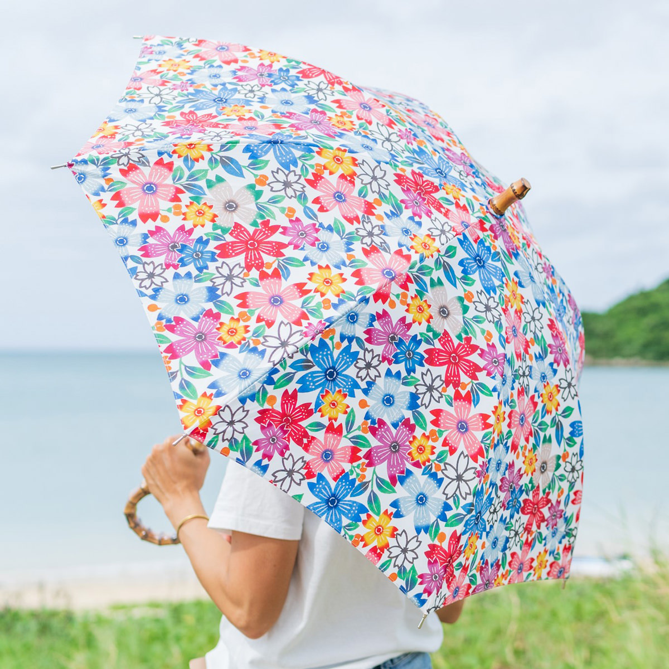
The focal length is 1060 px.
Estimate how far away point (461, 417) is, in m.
1.310
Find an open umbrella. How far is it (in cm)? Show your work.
Location: (348, 309)
Edges: (143, 40), (565, 578)
Apparent span = sqrt((565 - 143)**2 + (578 - 40)**2) = 684 px
Physical span ~ 84.0 cm
Distance = focal length * physical span / apparent span = 1060 * 84.0 / 684 = 130.2 cm
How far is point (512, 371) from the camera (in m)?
1.393
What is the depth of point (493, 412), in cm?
132.7
